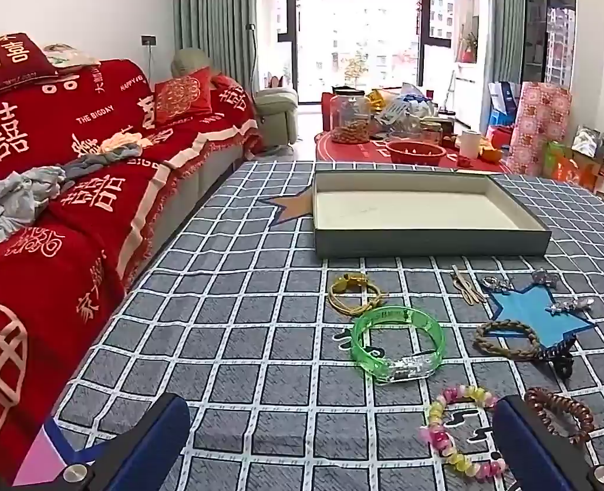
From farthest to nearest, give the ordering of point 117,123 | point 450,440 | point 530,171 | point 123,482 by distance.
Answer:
point 530,171 > point 117,123 > point 450,440 > point 123,482

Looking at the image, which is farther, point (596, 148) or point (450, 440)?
point (596, 148)

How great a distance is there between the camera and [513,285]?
0.33 metres

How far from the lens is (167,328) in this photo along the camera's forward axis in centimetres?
30.8

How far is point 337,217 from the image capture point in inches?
18.87

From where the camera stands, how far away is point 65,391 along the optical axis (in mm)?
231

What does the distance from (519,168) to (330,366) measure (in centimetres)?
280.3

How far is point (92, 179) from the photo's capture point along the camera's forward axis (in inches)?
43.06

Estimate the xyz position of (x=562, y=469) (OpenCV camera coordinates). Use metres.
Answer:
(0.057, 0.048, 0.053)

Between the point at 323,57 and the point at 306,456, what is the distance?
16.411 ft

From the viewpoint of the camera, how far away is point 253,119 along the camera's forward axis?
7.929 feet

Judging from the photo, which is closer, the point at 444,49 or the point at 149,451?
the point at 149,451

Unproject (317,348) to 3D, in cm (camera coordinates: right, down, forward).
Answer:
(1.1, 8.0, 27.5)

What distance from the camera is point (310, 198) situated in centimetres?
54.9

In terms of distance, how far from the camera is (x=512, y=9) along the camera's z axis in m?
2.54

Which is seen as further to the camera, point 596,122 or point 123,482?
point 596,122

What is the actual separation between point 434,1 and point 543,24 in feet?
6.70

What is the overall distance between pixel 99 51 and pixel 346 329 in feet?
8.57

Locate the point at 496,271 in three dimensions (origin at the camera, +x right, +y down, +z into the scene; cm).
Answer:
(21.1, 2.4, 35.4)

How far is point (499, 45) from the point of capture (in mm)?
2789

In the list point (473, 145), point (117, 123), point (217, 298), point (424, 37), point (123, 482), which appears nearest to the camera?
point (123, 482)

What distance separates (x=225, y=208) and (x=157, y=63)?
9.745 feet

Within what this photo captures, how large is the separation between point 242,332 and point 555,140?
115.40 inches
